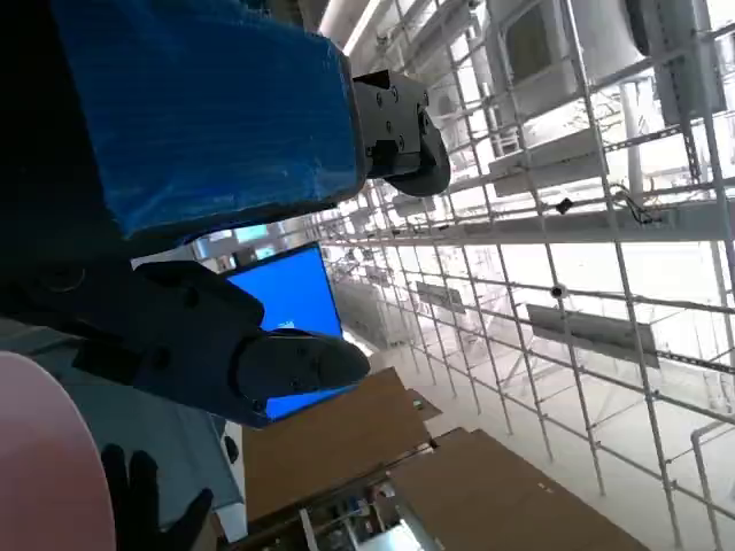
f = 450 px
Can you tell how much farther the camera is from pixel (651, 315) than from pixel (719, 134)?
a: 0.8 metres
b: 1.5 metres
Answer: a
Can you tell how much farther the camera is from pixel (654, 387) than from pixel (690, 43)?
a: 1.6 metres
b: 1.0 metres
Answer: b
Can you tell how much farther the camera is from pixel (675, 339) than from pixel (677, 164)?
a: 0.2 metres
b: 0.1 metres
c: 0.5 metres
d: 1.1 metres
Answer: c
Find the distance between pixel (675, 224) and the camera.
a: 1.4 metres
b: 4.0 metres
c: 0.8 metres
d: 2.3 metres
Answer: d
